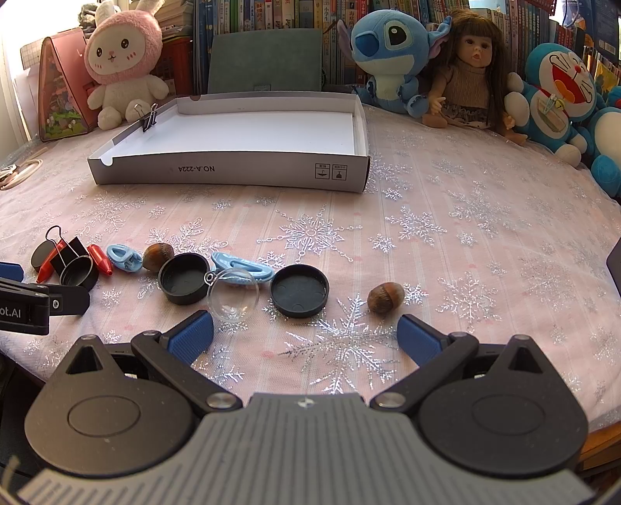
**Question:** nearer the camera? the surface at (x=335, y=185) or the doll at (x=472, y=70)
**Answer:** The surface at (x=335, y=185) is closest.

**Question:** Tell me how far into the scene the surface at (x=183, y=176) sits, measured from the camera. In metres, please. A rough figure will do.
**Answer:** The surface at (x=183, y=176) sits about 0.25 metres away.

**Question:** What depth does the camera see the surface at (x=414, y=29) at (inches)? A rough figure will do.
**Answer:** Roughly 13 inches.

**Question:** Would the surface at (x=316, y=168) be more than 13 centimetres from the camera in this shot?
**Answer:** yes

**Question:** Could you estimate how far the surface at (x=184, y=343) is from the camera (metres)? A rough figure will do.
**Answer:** Roughly 0.10 metres from the viewpoint.

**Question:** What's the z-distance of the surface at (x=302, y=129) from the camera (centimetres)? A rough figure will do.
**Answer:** Looks like 35 centimetres.

